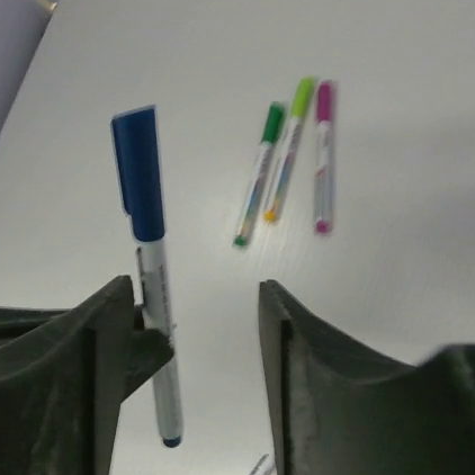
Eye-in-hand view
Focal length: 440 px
If this photo were rotated 360 degrees, which side would the blue cap at (134,134) be on, left or right? left
Suppose a toy car drives from the blue cap at (134,134) straight to the photo's right side. Does it have to cross the middle of the photo? yes
